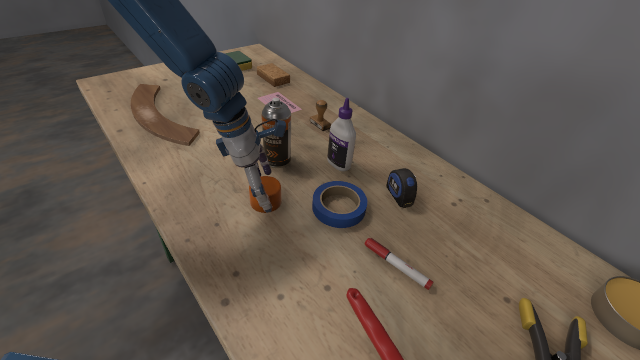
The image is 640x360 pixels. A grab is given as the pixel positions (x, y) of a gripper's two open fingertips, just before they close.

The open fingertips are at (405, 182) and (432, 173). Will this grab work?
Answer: No

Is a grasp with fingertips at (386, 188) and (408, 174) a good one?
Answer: Yes

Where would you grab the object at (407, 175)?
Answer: [[384, 175], [421, 193]]

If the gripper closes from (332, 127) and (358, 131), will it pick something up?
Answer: No

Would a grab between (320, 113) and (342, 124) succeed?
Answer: No

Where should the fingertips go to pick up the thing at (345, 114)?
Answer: [[332, 111], [357, 115]]

